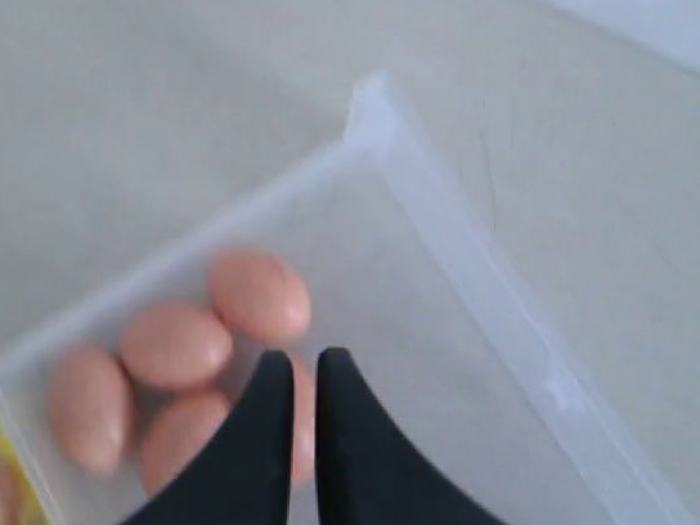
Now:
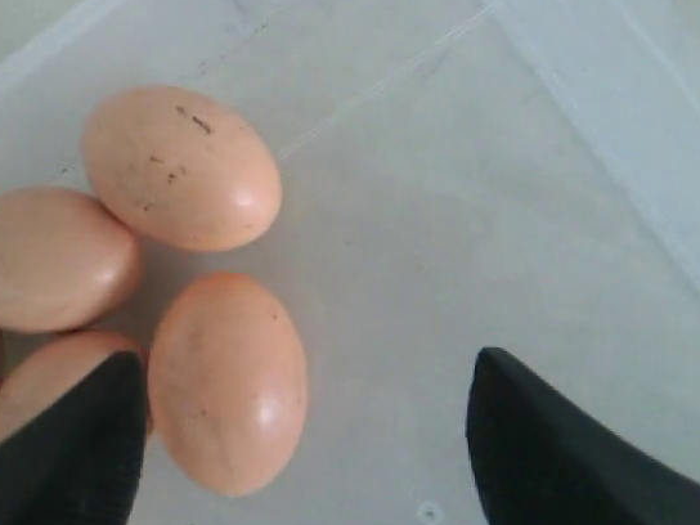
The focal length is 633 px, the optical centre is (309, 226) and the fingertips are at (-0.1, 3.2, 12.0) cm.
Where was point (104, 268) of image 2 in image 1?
[216, 350]
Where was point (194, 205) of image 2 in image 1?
[267, 314]
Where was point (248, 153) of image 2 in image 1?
[295, 289]
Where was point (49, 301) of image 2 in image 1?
[183, 369]
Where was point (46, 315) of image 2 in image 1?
[181, 378]
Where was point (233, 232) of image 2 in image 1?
[285, 330]
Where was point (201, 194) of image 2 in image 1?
[271, 308]
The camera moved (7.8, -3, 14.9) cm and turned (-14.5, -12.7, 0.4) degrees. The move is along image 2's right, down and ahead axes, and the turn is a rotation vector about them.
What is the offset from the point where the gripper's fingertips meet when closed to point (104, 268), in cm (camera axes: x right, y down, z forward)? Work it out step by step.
Same point in image 1: (216, 350)
Lens distortion: small
Without the rotation = (216, 350) rotated by (14.5, 12.7, -0.4) degrees = (358, 187)
Shift in x = 358 - 104 = 254 px
Pixels from centre = 358 - 309 = 49 px
Depth = (focal length × move right - pixels from centre × move ahead) / shift = (633 × 7.8 - 49 × 14.9) / 254 = (4937.4 - 730.1) / 254 = 4207.3 / 254 = 16.6 cm
Right of the camera = (x - centre x) × depth / focal length = (104 - 309) × 16.6 / 633 = -5.4 cm
Down from the camera = (y - centre y) × depth / focal length = (268 - 226) × 16.6 / 633 = 1.1 cm
Offset = (right, down, depth) - fingertips = (-5.4, 1.1, 16.6) - (-0.1, 3.2, 12.0) = (-5.3, -2.1, 4.6) cm
Between the fingers? no
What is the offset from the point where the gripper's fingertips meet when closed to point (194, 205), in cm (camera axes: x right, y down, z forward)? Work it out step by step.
Same point in image 1: (267, 314)
Lens distortion: small
Without the rotation = (267, 314) rotated by (14.5, 12.7, -0.4) degrees = (409, 152)
Shift in x = 409 - 194 = 215 px
Pixels from centre = 409 - 309 = 100 px
Depth = (focal length × move right - pixels from centre × move ahead) / shift = (633 × 7.8 - 100 × 14.9) / 215 = (4937.4 - 1490) / 215 = 3447.4 / 215 = 16.0 cm
Right of the camera = (x - centre x) × depth / focal length = (194 - 309) × 16.0 / 633 = -2.9 cm
Down from the camera = (y - centre y) × depth / focal length = (205 - 226) × 16.0 / 633 = -0.5 cm
Offset = (right, down, depth) - fingertips = (-2.9, -0.5, 16.0) - (-0.1, 3.2, 12.0) = (-2.8, -3.7, 4.0) cm
Between the fingers? no
